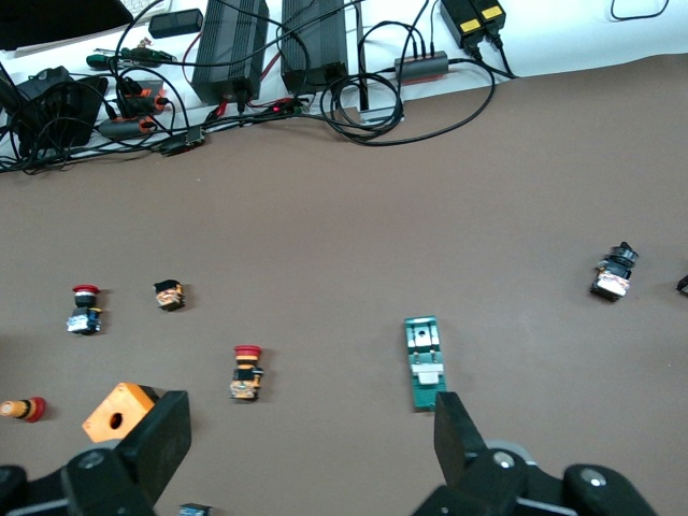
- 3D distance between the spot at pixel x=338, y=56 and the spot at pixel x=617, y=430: 0.72 m
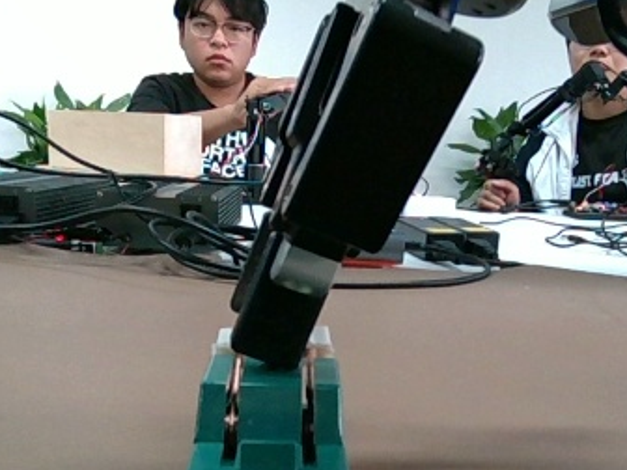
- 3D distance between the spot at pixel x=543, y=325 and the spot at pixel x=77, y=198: 0.48 m
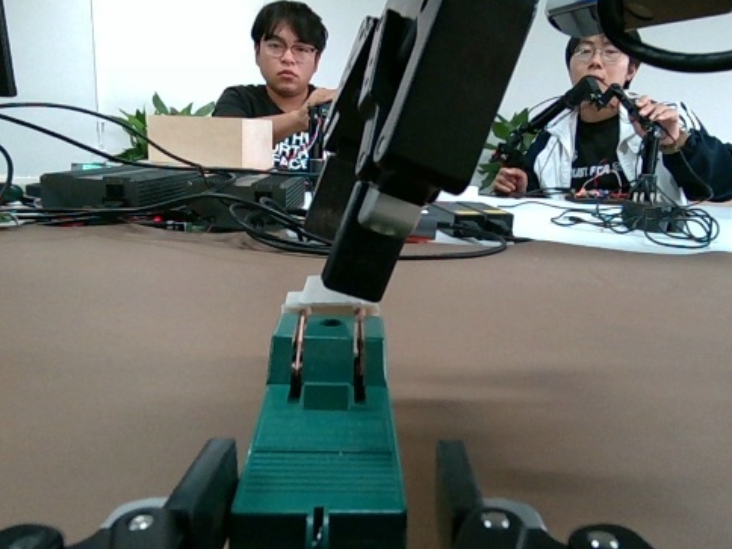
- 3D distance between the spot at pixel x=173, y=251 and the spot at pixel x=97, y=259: 0.07 m
